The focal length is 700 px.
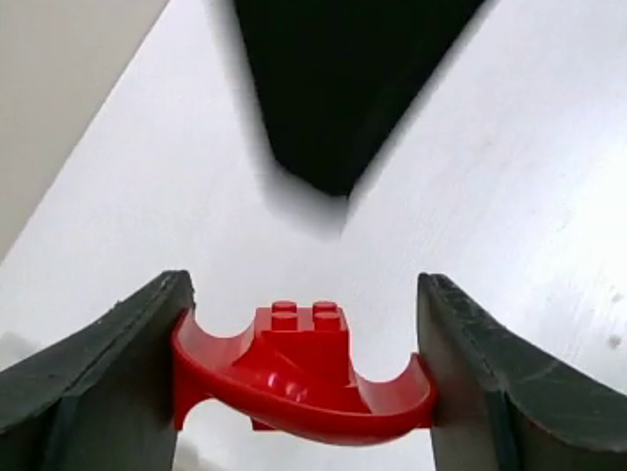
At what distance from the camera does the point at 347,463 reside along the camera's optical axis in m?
0.400

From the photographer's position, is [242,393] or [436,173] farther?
[436,173]

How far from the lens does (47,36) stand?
0.584 metres

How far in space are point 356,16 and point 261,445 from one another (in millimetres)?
378

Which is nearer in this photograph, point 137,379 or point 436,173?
point 137,379

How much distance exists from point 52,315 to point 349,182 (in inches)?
20.32

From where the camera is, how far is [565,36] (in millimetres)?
444

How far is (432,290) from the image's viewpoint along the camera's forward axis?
0.419ft

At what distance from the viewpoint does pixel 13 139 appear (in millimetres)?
593

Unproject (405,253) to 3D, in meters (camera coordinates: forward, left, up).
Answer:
(0.436, -0.058, -0.011)

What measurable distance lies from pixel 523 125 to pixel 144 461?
372 mm

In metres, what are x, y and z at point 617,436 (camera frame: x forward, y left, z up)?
(0.063, -0.028, -0.018)

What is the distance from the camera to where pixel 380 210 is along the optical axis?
45.6 cm

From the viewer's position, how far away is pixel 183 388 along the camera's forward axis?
0.128m

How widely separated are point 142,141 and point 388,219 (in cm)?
25.2

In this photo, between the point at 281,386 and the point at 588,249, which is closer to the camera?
the point at 281,386

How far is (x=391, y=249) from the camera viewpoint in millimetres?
442

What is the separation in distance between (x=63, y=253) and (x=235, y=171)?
171 mm

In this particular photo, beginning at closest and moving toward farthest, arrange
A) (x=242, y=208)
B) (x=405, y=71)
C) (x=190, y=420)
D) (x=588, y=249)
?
(x=405, y=71) → (x=588, y=249) → (x=190, y=420) → (x=242, y=208)

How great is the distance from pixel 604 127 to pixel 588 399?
367mm

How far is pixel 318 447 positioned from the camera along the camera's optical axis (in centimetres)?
41.2

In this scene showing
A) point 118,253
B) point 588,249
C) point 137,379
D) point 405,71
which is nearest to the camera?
point 405,71

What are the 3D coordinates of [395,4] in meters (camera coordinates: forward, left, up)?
(0.085, -0.010, 0.029)
